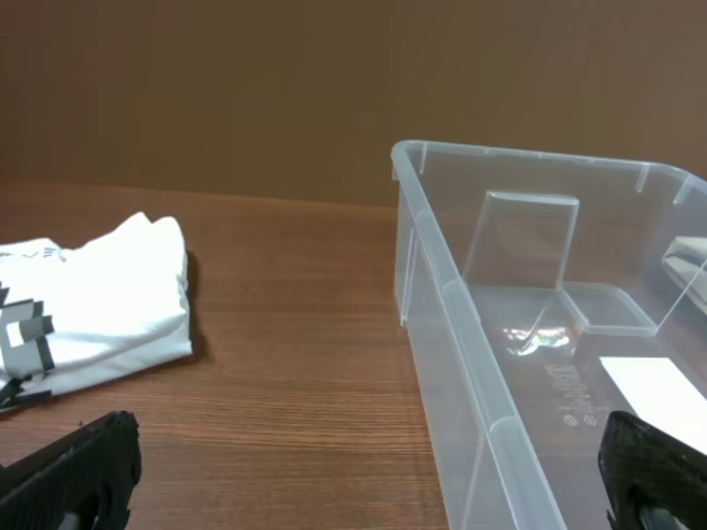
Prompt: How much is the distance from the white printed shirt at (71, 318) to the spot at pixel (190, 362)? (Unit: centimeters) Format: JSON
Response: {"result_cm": 8.0}

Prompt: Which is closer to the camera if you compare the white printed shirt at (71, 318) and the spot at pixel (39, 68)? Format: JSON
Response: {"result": "white printed shirt at (71, 318)"}

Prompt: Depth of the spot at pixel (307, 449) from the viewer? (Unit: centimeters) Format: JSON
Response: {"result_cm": 28.8}

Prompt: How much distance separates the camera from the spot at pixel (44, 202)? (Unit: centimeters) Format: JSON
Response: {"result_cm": 53.0}

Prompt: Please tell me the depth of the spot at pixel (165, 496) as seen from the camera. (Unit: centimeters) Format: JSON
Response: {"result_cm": 25.5}

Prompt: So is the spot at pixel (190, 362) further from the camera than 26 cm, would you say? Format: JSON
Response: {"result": true}

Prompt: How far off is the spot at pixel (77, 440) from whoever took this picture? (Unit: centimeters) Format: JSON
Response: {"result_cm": 7.9}

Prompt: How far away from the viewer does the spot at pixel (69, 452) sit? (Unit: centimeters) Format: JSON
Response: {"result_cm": 7.6}

